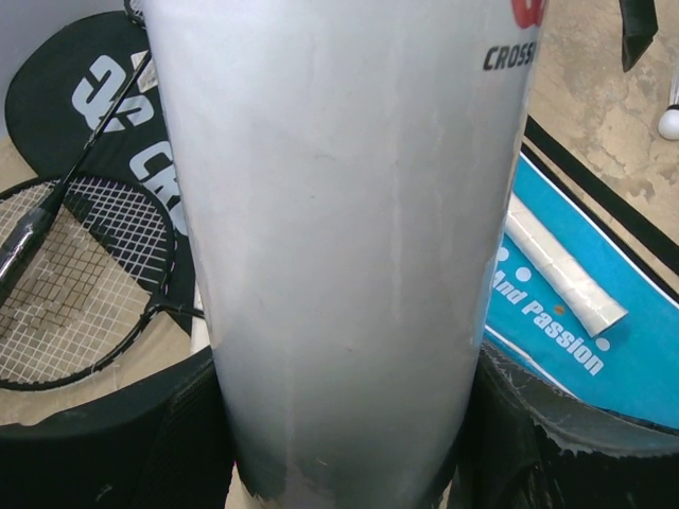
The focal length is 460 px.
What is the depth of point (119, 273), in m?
0.41
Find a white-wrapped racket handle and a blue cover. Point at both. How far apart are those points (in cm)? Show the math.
White-wrapped racket handle: at (597, 312), depth ≈ 32.3 cm
Blue cover: at (660, 371), depth ≈ 31.5 cm
Gap across the image ≈ 5.7 cm
Depth gap = 32.3 - 31.5 = 0.8 cm
Straight-line distance = sqrt(gap across the image^2 + depth gap^2) = sqrt(5.7^2 + 0.8^2) = 5.8 cm
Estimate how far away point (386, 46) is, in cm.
5.4
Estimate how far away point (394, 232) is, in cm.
6.6
